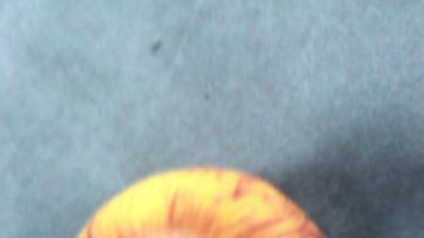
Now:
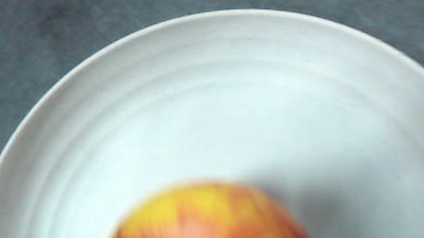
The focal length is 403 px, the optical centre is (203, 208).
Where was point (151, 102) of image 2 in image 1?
out of view
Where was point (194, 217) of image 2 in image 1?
moved
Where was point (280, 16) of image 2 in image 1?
out of view
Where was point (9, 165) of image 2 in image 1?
out of view
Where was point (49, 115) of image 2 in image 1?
out of view
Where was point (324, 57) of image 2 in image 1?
out of view
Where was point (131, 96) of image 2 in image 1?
out of view
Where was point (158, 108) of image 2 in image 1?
out of view
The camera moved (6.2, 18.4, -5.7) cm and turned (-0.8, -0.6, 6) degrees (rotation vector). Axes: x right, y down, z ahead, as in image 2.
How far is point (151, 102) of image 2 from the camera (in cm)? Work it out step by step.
Same point in image 1: out of view, so can't triangulate
Depth by eye ≈ 17.9 cm
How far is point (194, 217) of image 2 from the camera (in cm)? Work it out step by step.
Same point in image 1: it moved, so can't triangulate
Depth by eye ≈ 10.2 cm
